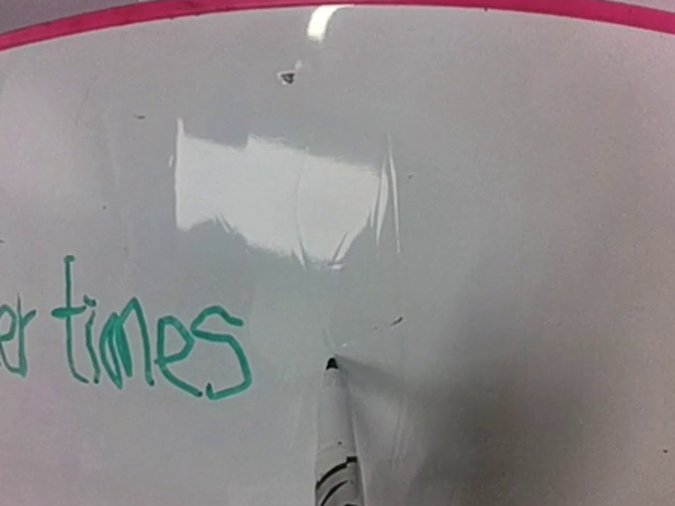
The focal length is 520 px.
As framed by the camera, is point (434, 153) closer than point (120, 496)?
Yes

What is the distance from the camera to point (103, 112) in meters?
0.135

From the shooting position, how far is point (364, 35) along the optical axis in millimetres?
119

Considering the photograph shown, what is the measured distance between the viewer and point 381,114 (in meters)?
0.122

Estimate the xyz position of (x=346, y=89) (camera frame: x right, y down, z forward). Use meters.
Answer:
(0.002, -0.040, 0.122)

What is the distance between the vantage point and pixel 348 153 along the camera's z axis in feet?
0.411

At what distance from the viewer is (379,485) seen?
0.139 meters

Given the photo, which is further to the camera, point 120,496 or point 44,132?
point 120,496

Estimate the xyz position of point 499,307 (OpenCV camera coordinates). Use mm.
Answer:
(40, 13, 125)

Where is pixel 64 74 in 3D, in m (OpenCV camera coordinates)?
(-0.081, -0.054, 0.135)

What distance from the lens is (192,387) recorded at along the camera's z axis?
0.146 metres

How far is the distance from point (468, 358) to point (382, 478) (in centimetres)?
4.4

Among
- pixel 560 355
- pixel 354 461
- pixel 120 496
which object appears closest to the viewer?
pixel 354 461

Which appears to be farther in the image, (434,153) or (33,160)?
(33,160)

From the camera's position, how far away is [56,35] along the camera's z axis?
5.25 inches

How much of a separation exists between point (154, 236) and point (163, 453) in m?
0.071

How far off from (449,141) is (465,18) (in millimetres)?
31

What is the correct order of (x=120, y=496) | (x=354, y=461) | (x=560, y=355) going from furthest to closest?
(x=120, y=496)
(x=560, y=355)
(x=354, y=461)

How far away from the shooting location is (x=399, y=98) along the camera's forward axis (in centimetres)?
12.1

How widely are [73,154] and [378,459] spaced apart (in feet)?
0.411

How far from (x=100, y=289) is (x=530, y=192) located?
12.3 centimetres

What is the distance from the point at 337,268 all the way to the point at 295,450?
2.20 inches

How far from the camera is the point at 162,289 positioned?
0.141 m
